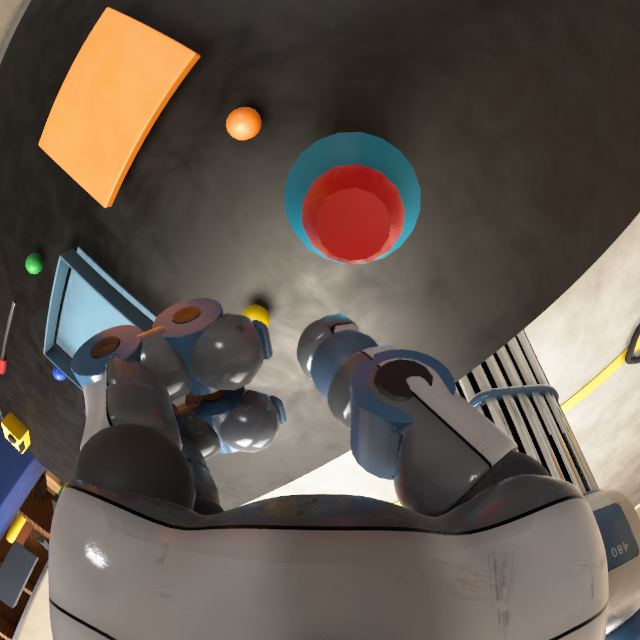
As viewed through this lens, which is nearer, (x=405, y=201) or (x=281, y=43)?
(x=405, y=201)

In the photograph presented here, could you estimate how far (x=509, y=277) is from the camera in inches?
11.47

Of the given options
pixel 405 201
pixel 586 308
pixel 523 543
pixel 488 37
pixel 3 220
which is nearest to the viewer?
pixel 523 543

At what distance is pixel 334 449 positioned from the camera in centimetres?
44.6

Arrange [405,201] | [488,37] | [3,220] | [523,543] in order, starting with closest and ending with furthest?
[523,543] → [405,201] → [488,37] → [3,220]

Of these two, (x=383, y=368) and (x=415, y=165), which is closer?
(x=383, y=368)

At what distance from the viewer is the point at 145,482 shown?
1.61 inches

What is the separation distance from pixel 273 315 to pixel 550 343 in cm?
148.5

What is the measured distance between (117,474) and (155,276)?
0.34m

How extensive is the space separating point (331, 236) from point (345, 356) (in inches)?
1.39

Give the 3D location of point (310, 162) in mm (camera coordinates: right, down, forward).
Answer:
(-4, -72, 130)

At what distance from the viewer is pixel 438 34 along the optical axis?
0.601 feet

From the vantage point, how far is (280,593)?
0.02 m

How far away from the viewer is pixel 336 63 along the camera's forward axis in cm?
21.1

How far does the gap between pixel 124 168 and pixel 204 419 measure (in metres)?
0.28

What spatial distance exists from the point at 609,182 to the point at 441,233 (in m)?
0.23

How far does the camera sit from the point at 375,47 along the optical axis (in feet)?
0.65

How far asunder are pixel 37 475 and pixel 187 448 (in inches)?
99.00

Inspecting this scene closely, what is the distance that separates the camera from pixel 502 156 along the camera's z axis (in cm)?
23.3

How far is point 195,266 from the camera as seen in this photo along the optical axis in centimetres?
32.2

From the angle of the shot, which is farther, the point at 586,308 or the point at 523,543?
the point at 586,308

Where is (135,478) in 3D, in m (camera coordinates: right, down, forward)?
(-0.030, 0.026, 0.040)

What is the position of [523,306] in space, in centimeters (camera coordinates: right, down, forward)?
(23.4, -1.6, 30.5)
